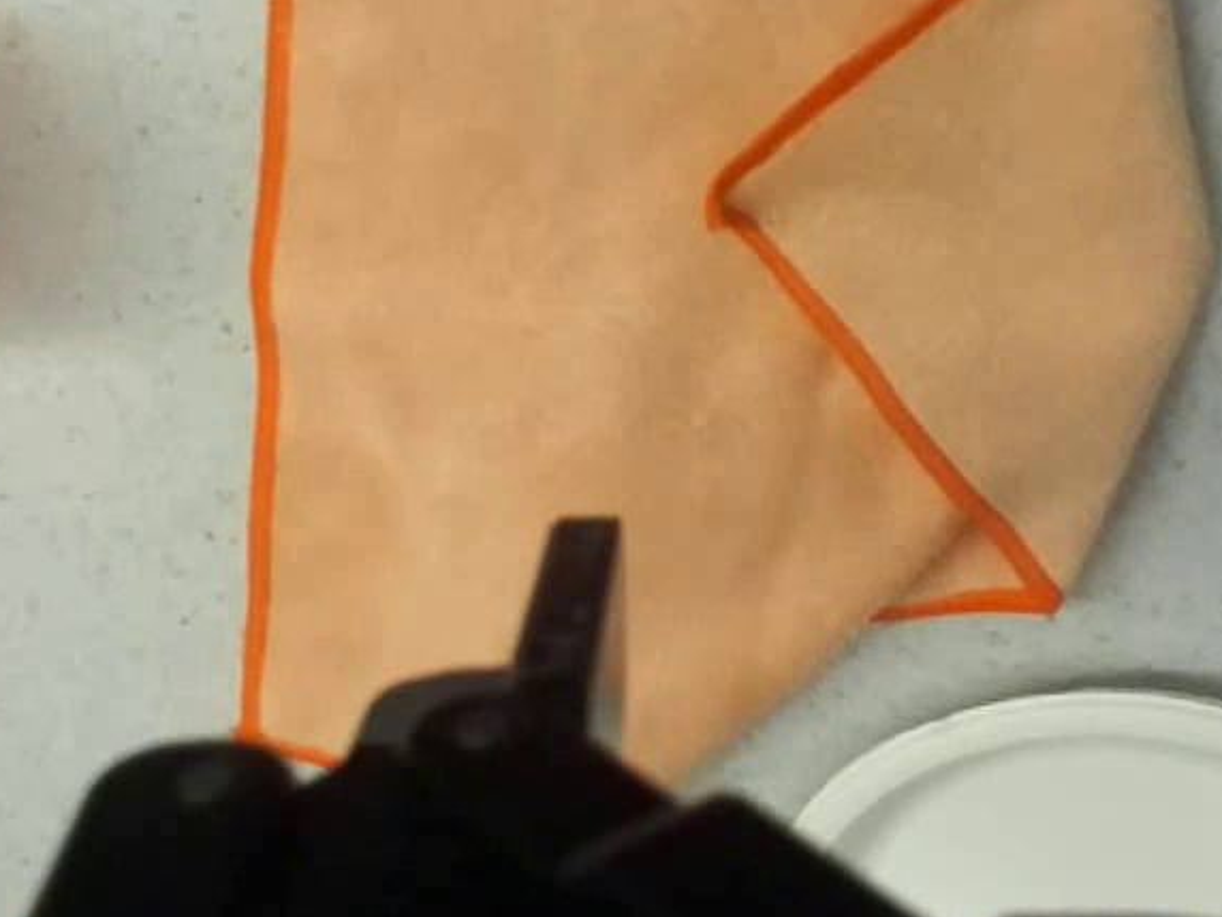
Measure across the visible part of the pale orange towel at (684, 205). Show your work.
Real size ≈ 20.2 cm
Opposite edges: (261, 191), (1203, 223)
Size in the image = sqrt((1203 - 261)^2 + (223 - 191)^2) = 943 px
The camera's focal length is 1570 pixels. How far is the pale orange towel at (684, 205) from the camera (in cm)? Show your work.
Distance = focal length * real size / size in the image = 1570 * 20.2 / 943 = 33.6 cm
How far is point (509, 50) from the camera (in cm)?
32.5
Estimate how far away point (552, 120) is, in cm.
33.0
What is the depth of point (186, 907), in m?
0.096
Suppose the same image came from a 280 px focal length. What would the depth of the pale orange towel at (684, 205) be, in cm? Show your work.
Distance = focal length * real size / size in the image = 280 * 20.2 / 943 = 6.0 cm
